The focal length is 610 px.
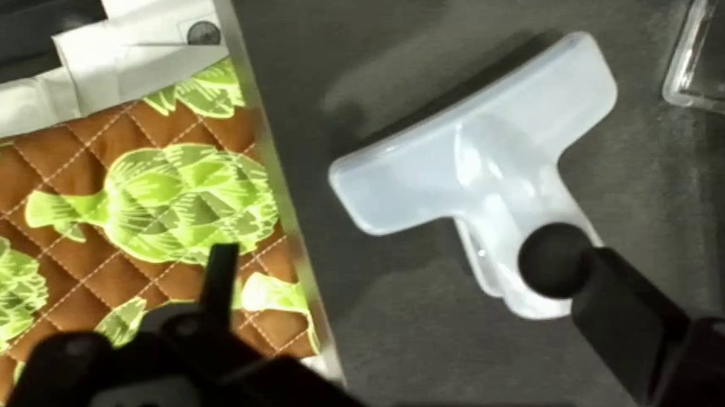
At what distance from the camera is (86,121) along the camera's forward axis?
23.9 cm

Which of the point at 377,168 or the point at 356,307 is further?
the point at 356,307

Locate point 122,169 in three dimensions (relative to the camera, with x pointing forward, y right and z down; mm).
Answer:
(244, -98, -14)

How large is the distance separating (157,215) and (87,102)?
0.072 metres

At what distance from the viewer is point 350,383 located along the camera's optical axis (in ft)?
0.713

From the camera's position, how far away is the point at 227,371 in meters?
0.096

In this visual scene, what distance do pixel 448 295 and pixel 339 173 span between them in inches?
2.61

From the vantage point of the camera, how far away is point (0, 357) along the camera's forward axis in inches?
9.75

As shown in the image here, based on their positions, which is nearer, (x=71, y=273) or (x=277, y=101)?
(x=277, y=101)

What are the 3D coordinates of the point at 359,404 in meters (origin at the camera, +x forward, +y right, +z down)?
(0.088, -0.001, 0.029)

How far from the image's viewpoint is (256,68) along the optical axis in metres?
0.175

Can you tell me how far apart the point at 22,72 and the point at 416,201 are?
20.3 centimetres

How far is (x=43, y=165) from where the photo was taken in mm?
232

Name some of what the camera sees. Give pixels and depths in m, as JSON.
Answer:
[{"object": "flat dark grey counter", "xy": [382, 13], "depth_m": 0.184}, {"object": "white T-shaped plastic clip", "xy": [487, 162], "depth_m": 0.181}]

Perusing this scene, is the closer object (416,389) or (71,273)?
(416,389)

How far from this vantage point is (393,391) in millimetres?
225

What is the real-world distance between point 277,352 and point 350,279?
10.4 cm

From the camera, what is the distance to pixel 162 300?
10.70 inches
